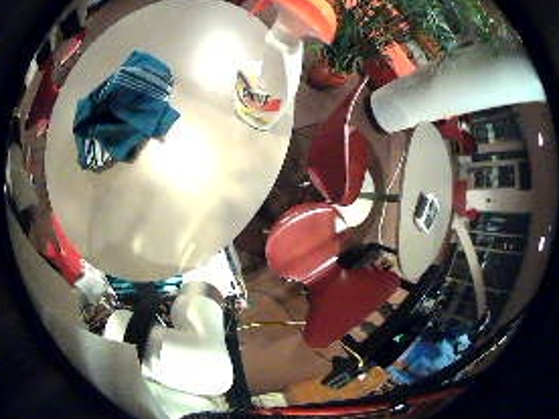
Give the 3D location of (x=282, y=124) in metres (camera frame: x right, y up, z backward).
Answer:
(0.007, 0.201, -0.328)

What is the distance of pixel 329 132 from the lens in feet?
1.69

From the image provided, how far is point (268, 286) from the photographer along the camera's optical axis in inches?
56.08

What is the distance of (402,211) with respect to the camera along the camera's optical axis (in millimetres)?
524

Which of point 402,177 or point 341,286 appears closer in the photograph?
point 402,177

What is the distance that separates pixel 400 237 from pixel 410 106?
116.3 cm

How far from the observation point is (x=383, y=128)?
1.26m

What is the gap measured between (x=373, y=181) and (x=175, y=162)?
1.75m

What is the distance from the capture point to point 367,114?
1.29 m

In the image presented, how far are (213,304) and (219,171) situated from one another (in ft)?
0.88

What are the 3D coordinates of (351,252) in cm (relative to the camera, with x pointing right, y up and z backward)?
(81.9, -51.4, -166.6)

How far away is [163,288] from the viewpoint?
376 millimetres

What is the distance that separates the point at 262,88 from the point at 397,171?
2.16m

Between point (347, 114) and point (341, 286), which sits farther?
point (341, 286)

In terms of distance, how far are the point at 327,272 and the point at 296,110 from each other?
123.1cm

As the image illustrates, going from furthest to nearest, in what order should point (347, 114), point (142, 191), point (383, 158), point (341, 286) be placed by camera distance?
point (383, 158), point (341, 286), point (347, 114), point (142, 191)

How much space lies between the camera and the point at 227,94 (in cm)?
28.3

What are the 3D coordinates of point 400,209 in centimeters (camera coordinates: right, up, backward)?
(49.1, -2.0, -52.6)

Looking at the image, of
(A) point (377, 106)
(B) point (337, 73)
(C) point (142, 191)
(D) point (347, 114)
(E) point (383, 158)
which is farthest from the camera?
(E) point (383, 158)

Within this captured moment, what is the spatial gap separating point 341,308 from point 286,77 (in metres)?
0.78

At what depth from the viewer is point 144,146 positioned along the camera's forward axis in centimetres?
25.5

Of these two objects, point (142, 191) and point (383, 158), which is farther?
point (383, 158)

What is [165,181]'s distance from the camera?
0.28 meters
